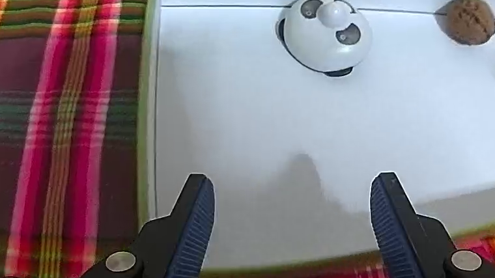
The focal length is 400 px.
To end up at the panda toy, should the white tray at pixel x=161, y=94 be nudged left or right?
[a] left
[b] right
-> [b]
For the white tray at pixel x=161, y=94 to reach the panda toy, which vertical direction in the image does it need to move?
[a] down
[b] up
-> [b]
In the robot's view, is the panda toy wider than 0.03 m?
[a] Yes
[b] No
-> [a]
